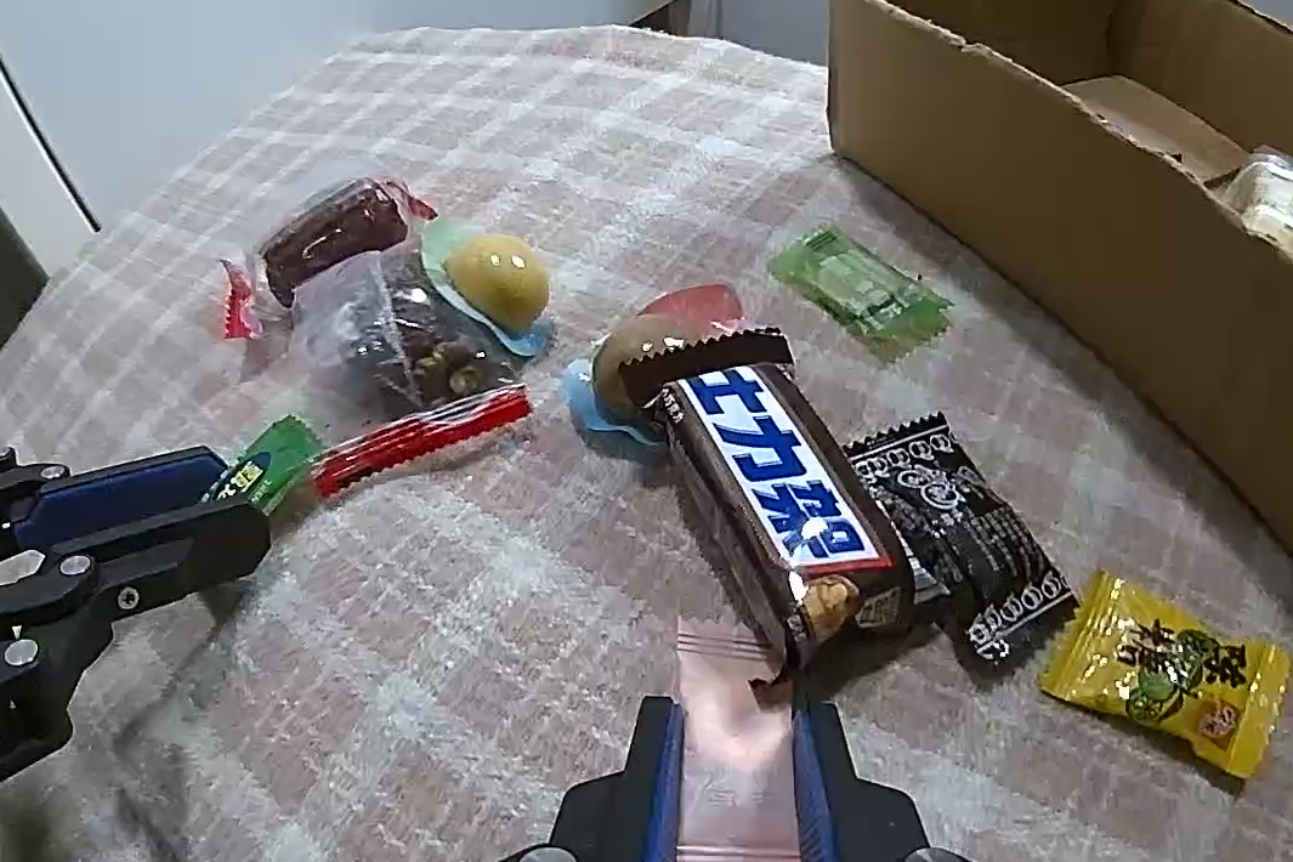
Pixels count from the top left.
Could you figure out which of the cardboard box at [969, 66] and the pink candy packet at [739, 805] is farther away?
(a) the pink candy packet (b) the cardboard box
(b)
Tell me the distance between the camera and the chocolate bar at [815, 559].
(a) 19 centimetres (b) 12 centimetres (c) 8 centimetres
(b)
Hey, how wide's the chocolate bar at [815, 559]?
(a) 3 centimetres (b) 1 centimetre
(a)
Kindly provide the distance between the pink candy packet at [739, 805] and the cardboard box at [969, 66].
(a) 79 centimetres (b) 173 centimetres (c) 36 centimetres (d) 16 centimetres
(d)
